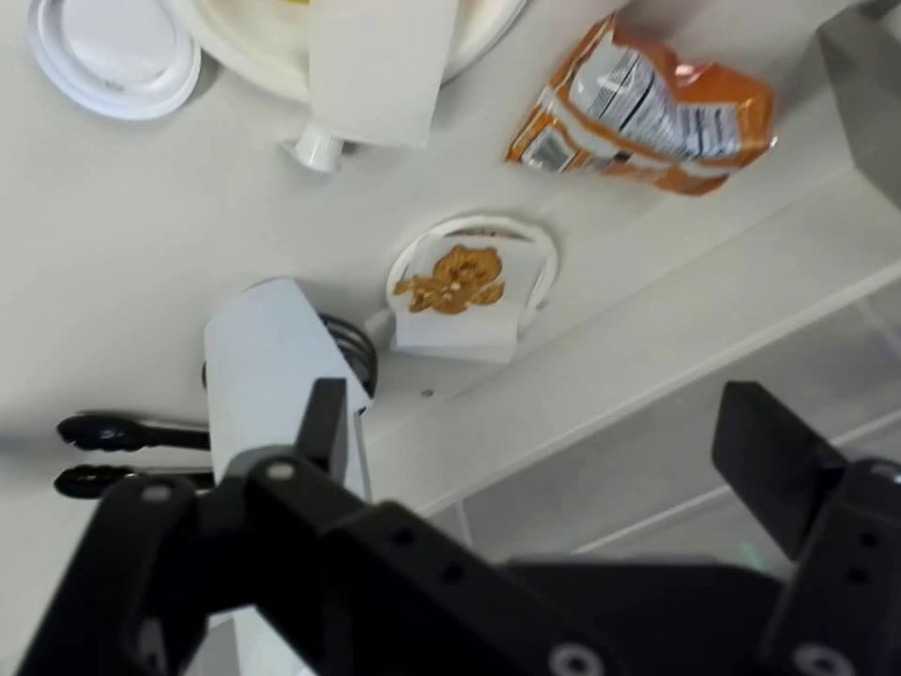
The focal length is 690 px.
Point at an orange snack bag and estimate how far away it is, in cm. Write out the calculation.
Location: (646, 118)
Edges: (550, 82), (738, 169)
Size in the image = √((738 − 550)² + (169 − 82)²) = 207 px
Physical size ≈ 13.9 cm
Distance = focal length × physical size / size in the image = 690 × 13.9 / 207 = 46.3 cm
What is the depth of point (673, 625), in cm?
8.4
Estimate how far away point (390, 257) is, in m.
0.583
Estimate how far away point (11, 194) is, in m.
0.478
